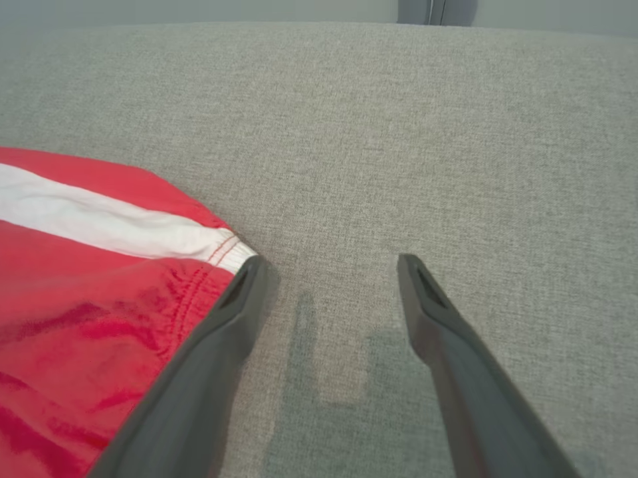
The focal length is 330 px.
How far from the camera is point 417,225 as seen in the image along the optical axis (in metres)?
0.16

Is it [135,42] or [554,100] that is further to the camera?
[135,42]

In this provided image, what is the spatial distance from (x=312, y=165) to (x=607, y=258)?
0.491 ft

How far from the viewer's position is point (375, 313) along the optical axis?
151 mm

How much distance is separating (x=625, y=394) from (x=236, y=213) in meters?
0.19

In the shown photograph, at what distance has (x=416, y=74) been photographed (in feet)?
0.66

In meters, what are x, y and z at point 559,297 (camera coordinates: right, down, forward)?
(0.107, 0.026, 0.144)

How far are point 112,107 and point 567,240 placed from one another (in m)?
0.29

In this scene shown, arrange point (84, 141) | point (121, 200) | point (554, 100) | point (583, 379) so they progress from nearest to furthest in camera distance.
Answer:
1. point (583, 379)
2. point (121, 200)
3. point (554, 100)
4. point (84, 141)

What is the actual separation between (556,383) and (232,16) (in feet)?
2.01

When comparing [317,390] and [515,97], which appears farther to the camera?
[515,97]

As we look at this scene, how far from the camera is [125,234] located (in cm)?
14.4

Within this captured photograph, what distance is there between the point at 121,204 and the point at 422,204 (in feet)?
0.48

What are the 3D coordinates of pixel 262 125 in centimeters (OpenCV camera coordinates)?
(-3.5, -7.0, 20.0)

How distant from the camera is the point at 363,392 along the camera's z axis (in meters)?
0.14

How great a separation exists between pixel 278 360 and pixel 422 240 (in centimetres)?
8.9

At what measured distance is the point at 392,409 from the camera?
138 mm

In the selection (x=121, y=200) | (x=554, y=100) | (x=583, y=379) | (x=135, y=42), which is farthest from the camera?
(x=135, y=42)

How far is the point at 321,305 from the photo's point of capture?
0.16 m

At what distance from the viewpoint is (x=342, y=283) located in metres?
0.16

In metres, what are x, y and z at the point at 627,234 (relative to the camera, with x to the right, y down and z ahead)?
(0.145, -0.002, 0.149)

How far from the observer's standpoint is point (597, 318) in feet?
0.46
